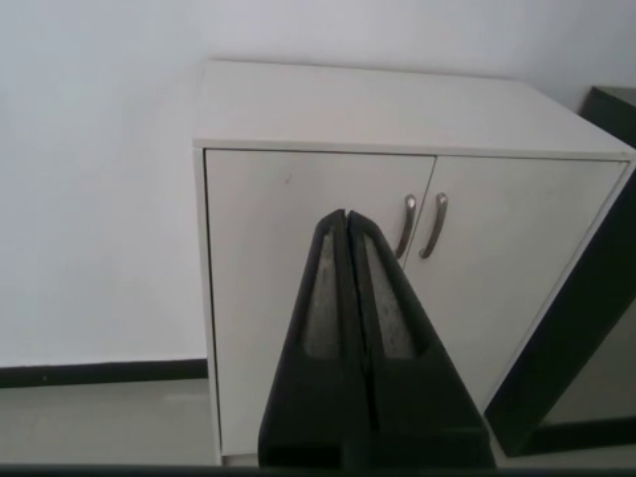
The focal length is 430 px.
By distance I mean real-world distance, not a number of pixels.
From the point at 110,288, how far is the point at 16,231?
0.183 m

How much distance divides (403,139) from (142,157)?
0.430 metres

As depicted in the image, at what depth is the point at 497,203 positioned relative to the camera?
0.498m

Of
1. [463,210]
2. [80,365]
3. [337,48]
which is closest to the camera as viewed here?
[463,210]

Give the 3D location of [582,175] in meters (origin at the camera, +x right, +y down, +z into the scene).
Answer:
(0.300, -0.072, 0.496)

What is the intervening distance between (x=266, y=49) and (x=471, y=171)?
1.107 feet

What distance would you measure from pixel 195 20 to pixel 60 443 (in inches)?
33.30

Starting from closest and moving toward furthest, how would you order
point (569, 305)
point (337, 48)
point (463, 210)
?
point (463, 210) → point (337, 48) → point (569, 305)

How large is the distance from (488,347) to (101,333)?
2.429 ft

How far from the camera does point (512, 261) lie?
0.561 metres

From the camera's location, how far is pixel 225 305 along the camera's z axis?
50.7 cm

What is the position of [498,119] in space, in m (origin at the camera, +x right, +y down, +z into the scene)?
(0.215, -0.141, 0.520)

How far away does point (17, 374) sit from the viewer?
0.902m

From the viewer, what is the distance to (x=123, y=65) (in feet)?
1.942

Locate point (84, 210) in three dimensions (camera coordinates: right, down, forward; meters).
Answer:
(-0.386, -0.047, 0.708)

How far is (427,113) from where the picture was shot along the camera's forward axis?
50.6 cm

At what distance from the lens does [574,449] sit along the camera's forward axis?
40.13 inches

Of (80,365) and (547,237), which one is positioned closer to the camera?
(547,237)

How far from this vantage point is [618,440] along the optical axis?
3.404 ft

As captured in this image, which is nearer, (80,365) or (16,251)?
(16,251)

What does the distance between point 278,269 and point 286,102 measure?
18.6 centimetres

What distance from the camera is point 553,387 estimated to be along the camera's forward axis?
2.621 feet

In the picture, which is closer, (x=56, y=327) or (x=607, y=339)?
(x=607, y=339)
